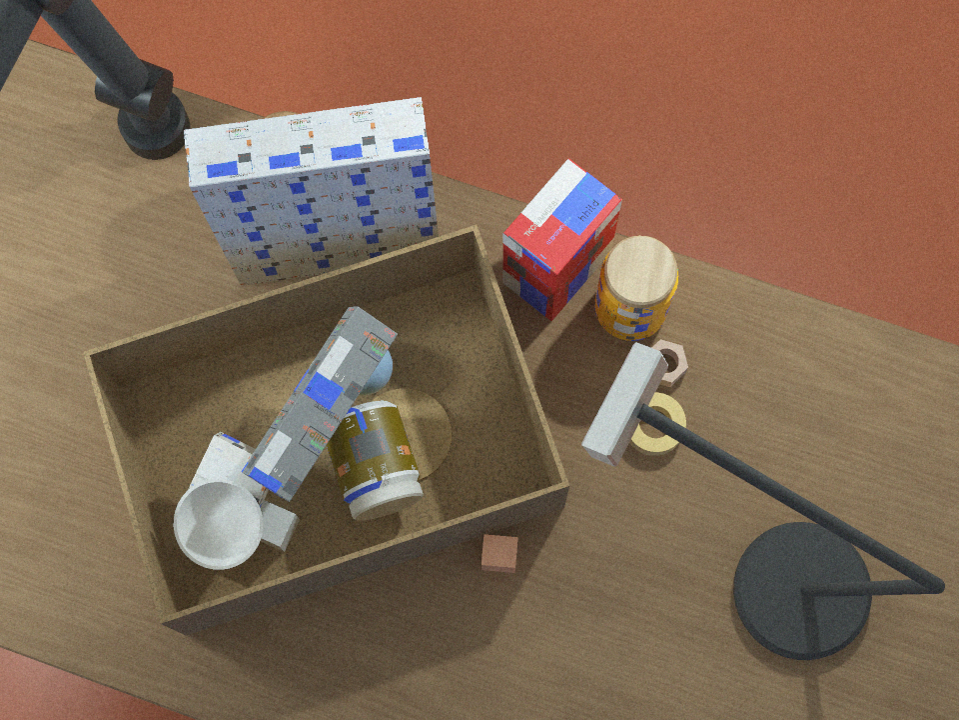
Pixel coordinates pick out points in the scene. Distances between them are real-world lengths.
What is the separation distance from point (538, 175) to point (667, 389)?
87.5cm

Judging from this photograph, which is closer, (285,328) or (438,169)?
(285,328)

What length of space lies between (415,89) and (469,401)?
38.19 inches

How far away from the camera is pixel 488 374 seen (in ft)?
5.224

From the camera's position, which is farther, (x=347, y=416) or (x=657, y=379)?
(x=347, y=416)

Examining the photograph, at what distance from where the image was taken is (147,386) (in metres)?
1.593

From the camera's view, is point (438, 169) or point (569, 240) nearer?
point (569, 240)

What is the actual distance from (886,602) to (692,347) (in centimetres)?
30.6

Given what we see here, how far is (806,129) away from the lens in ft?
7.933

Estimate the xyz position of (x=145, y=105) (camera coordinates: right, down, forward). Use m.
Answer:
(-0.317, -0.241, 1.536)

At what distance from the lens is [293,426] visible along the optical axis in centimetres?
145.2

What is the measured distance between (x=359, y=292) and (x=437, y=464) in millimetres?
182

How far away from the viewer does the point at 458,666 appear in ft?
5.002

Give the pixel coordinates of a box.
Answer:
[559, 239]

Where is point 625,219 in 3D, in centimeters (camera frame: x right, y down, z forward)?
(21.6, -20.7, 238.6)

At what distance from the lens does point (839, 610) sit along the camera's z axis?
59.67 inches

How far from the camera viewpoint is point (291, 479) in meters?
1.453

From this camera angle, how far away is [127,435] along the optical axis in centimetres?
154.6
